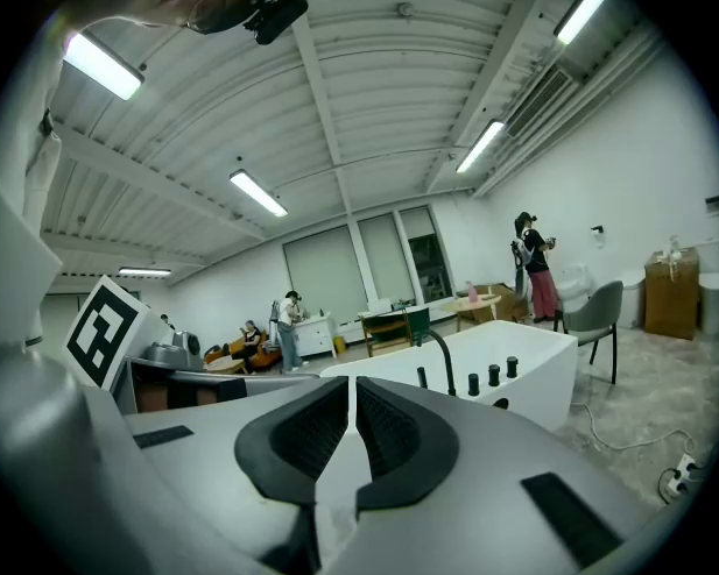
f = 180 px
**Question:** Is point (502, 184) at less than 610 centimetres from the camera? Write 1 for yes and 0 for no.
**Answer:** 1

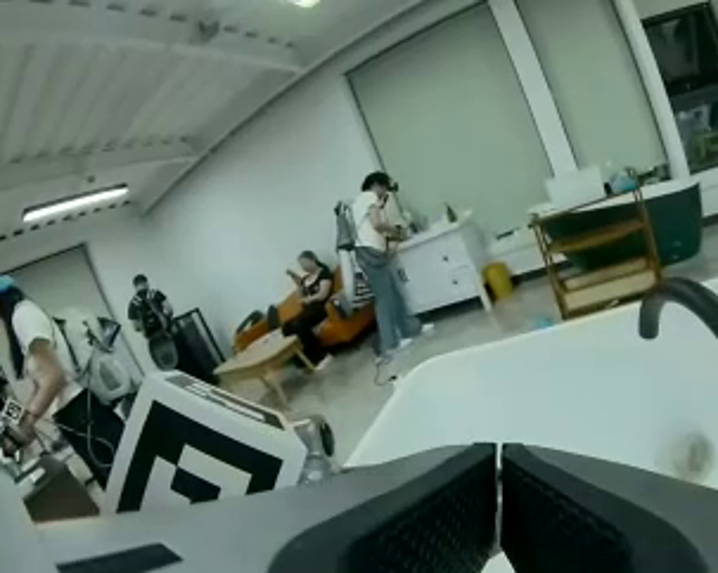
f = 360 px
**Question:** Is point (340, 304) at less than 600 centimetres from the camera? Write 1 for yes and 0 for no.
**Answer:** 1

